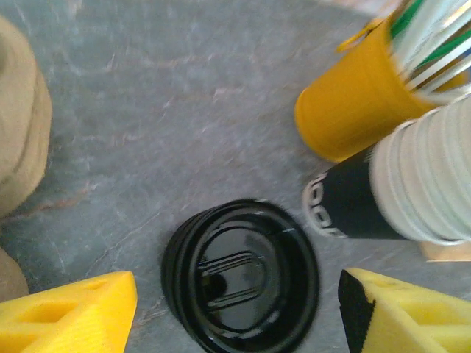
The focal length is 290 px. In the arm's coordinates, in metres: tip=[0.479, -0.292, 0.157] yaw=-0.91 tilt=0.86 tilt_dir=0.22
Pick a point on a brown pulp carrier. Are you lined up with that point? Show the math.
Brown pulp carrier: at (18, 140)
Spot straight below the gripper: (173, 278)
Error right in the picture ≈ -0.079 m
Error up in the picture ≈ 0.060 m
Picture right, in the arm's axes = (cos(yaw), sin(yaw)) = (cos(-0.91), sin(-0.91)) = (0.614, -0.790)
Picture up, in the arm's axes = (-sin(yaw), cos(yaw)) = (0.790, 0.614)
Move = error right · picture right + error up · picture up = -0.079 · (0.614, -0.790) + 0.060 · (0.790, 0.614) = (-0.001, 0.099) m
Goal = tip + move = (0.479, -0.292) + (-0.001, 0.099) = (0.478, -0.193) m
Distance to move = √((-0.001)² + 0.099²) = 0.099 m
Lined up (within 0.02 m)? 0.099 ≥ 0.02, so no
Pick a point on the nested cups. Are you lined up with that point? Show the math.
Nested cups: at (412, 184)
Spot straight below the gripper: (173, 278)
Error right in the picture ≈ 0.123 m
Error up in the picture ≈ 0.052 m
Picture right, in the arm's axes = (cos(yaw), sin(yaw)) = (cos(-0.91), sin(-0.91)) = (0.614, -0.790)
Picture up, in the arm's axes = (-sin(yaw), cos(yaw)) = (0.790, 0.614)
Move = error right · picture right + error up · picture up = 0.123 · (0.614, -0.790) + 0.052 · (0.790, 0.614) = (0.117, -0.065) m
Goal = tip + move = (0.479, -0.292) + (0.117, -0.065) = (0.596, -0.357) m
Distance to move = √(0.117² + (-0.065)²) = 0.134 m
Lined up (within 0.02 m)? 0.134 ≥ 0.02, so no
